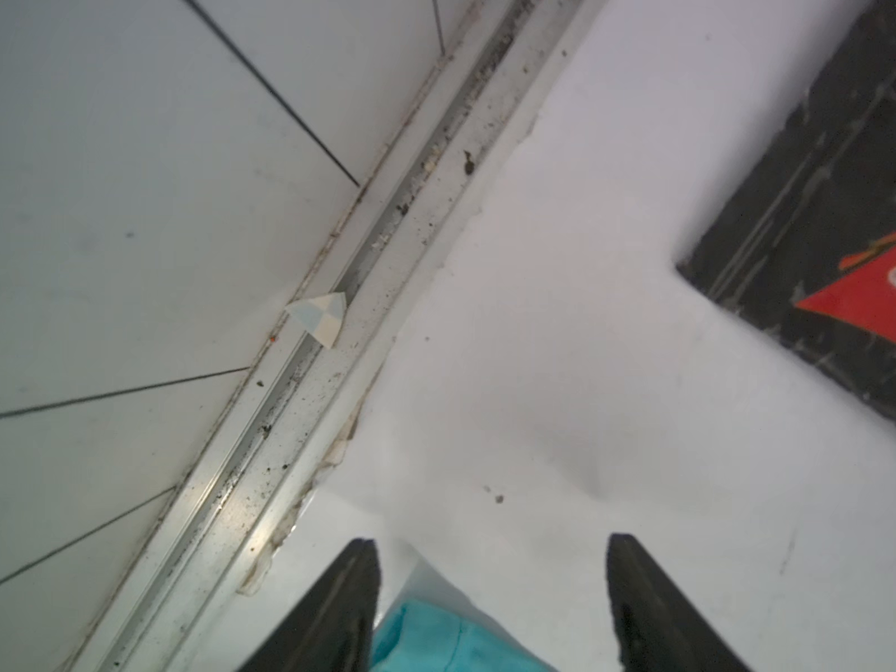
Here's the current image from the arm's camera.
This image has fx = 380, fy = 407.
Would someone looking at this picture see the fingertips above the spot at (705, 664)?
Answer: yes
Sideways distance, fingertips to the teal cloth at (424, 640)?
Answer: left by 15 mm
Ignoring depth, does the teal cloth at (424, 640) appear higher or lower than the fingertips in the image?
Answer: lower
